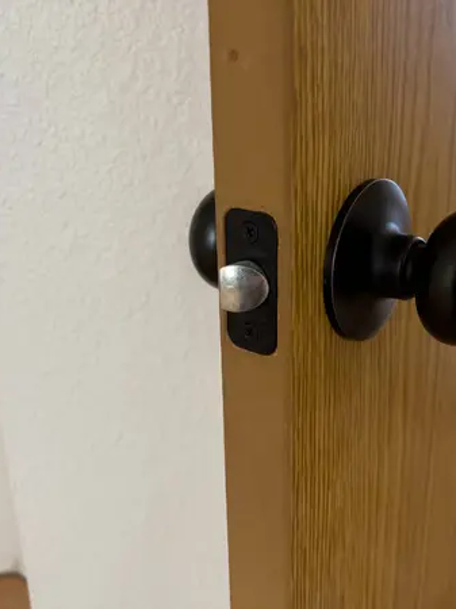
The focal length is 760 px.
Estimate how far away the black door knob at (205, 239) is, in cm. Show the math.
Edge pixels: (211, 191), (215, 287)
Physical size ~ 6.3 cm
Size in pixels = sqrt((215 - 211)**2 + (287 - 191)**2) = 96 px
Depth = focal length * physical size / size in pixels = 760 * 6.3 / 96 = 49.9 cm
